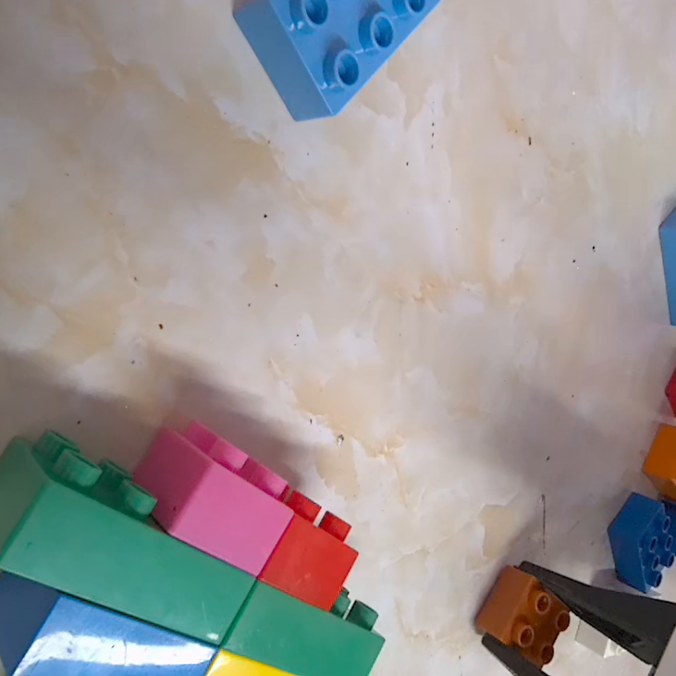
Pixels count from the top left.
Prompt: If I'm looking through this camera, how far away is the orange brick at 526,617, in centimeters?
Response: 28.8 centimeters

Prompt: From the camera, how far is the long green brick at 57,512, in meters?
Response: 0.130 meters

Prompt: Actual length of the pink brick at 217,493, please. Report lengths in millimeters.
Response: 42 millimeters

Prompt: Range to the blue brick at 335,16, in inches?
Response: 6.4 inches

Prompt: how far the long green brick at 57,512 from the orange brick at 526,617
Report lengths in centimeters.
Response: 22.5 centimeters

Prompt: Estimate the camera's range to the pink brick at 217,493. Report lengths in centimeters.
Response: 15.3 centimeters

